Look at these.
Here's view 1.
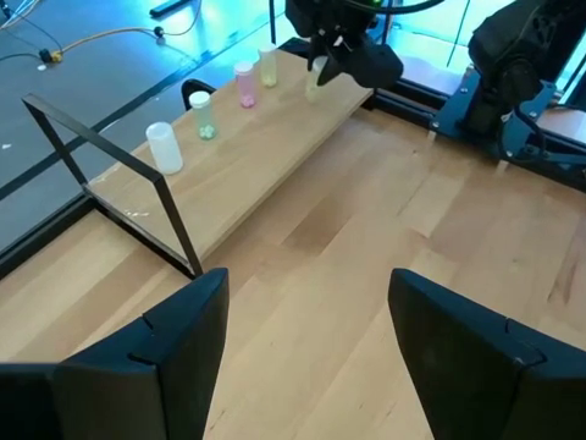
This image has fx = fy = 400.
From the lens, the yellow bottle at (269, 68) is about 60.1 cm away.
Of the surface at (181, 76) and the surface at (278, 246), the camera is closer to the surface at (278, 246).
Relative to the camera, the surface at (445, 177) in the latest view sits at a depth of 56.0 cm.
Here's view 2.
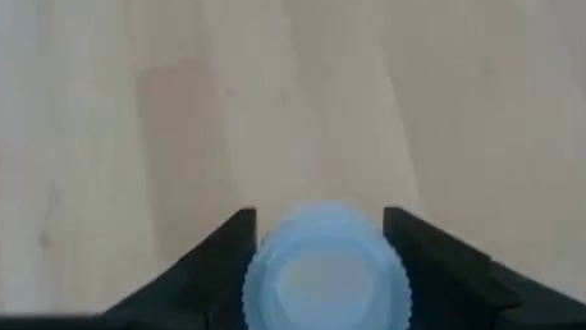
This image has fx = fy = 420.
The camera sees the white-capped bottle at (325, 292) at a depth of 8.6 cm.
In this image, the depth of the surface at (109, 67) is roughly 24.0 cm.
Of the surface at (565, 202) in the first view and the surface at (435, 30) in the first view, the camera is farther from the surface at (435, 30) in the first view.
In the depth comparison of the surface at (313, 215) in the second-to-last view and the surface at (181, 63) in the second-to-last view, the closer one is the surface at (313, 215) in the second-to-last view.
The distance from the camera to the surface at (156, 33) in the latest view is 24.2 cm.
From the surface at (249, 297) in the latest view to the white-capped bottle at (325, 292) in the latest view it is 1.5 cm.
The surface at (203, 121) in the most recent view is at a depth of 23.0 cm.
